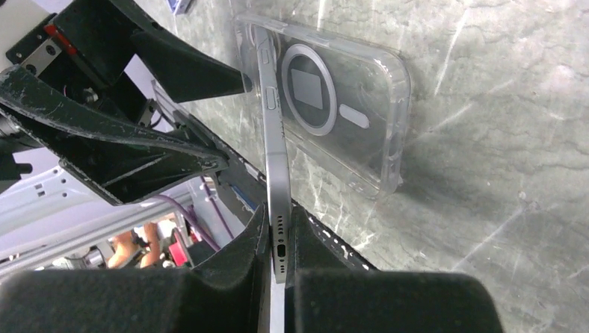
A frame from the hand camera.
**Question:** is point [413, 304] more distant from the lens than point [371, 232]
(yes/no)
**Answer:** no

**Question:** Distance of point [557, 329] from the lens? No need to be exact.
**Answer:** 5 in

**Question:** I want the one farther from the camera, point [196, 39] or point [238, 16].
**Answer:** point [196, 39]

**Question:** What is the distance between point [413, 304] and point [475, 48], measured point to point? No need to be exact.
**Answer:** 4 in

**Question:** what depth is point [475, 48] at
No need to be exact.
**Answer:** 4 in

